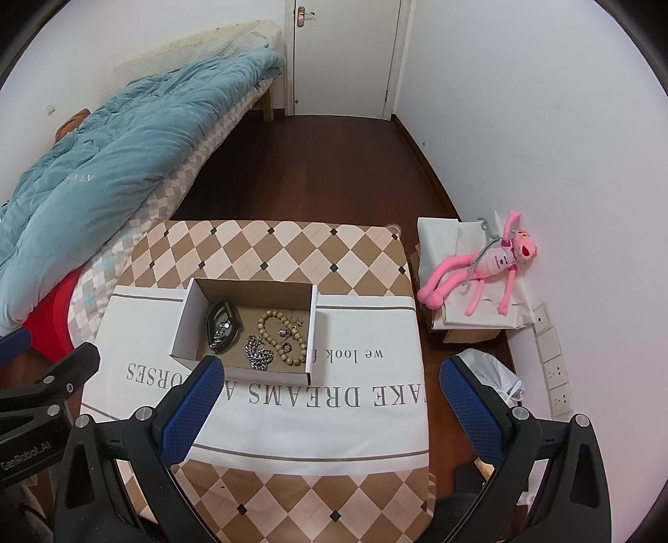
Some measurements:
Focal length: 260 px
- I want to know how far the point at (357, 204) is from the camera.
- 1.246 meters.
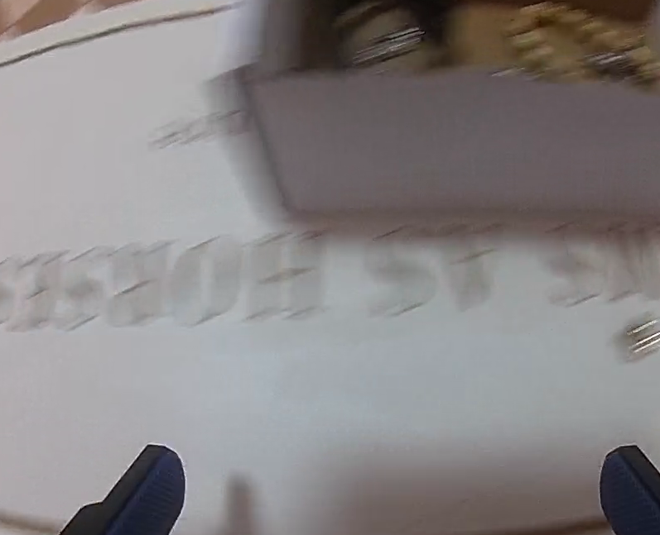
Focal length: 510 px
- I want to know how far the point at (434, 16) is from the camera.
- 0.175 meters.
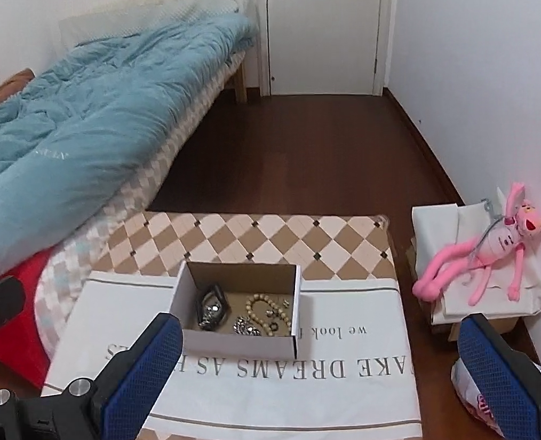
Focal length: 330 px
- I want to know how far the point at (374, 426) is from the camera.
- 0.345 meters.
